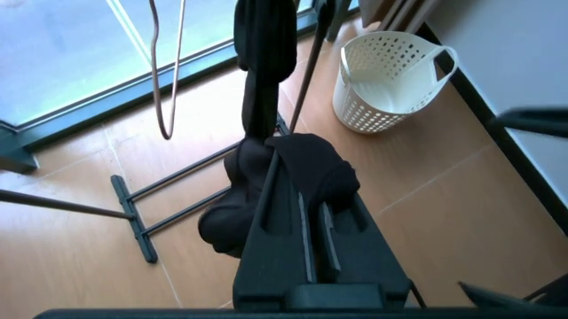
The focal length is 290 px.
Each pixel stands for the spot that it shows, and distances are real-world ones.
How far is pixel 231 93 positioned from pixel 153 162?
0.462 metres

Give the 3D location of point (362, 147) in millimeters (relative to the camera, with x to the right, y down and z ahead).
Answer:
(381, -54, 1354)

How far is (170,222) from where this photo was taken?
117.8cm

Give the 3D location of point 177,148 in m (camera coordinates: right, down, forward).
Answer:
(-0.448, -0.047, 1.260)

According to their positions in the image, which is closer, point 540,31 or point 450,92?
point 540,31

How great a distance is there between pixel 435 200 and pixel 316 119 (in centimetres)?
66.3

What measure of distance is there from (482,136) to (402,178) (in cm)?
49.9

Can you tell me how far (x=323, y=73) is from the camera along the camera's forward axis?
56.17 inches

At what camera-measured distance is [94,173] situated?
1197 mm

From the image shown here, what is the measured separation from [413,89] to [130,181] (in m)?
1.279

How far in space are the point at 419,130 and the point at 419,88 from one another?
0.243 meters

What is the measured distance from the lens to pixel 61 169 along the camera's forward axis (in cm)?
118.6

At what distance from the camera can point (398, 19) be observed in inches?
51.38

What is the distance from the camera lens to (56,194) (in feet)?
3.806

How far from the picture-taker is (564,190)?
127.7 cm

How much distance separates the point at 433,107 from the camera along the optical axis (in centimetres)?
144.6

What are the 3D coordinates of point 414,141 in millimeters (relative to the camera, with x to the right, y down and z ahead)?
(645, -86, 1389)

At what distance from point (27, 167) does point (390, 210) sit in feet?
4.978

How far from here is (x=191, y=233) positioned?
1.175 metres
